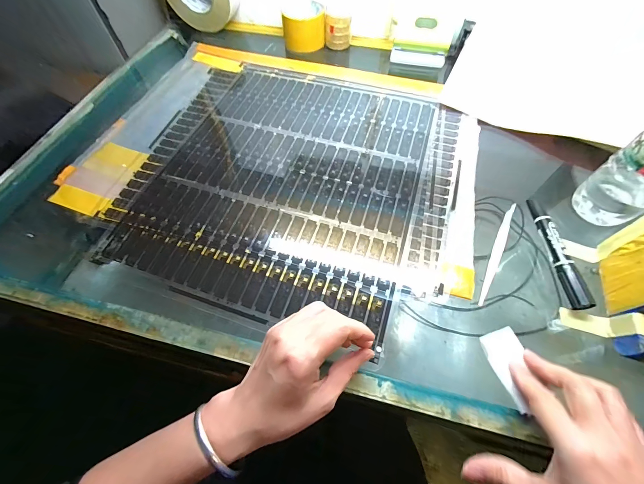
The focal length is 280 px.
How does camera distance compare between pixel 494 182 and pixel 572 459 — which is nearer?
pixel 572 459

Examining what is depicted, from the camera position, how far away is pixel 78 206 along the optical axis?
35.5 cm

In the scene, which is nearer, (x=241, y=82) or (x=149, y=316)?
(x=149, y=316)

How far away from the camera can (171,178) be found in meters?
0.384

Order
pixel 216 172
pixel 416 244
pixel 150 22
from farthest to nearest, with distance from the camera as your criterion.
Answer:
pixel 150 22
pixel 216 172
pixel 416 244

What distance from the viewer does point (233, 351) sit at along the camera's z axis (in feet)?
0.934

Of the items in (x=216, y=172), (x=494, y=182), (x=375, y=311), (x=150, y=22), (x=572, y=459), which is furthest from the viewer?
(x=150, y=22)

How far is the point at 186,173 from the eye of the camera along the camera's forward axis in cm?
39.1

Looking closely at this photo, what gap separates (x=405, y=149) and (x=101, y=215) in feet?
1.367

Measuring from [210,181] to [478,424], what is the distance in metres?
0.402

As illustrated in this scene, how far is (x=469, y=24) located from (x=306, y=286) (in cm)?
56.8

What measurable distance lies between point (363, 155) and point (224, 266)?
244 millimetres

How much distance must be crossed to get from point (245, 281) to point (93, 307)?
168mm

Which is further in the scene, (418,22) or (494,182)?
(494,182)

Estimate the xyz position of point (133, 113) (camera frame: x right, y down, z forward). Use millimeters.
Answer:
(-304, -207, 456)

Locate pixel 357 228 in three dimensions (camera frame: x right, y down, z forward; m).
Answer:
(0.043, -0.016, 0.343)

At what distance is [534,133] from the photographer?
17.00 inches

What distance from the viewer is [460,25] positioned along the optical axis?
526 mm

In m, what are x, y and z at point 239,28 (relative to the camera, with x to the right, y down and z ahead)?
(-0.174, -0.450, 0.597)

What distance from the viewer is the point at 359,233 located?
1.112ft

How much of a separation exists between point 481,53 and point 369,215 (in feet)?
1.272

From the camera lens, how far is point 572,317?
11.67 inches

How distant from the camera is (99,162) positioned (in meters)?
0.400
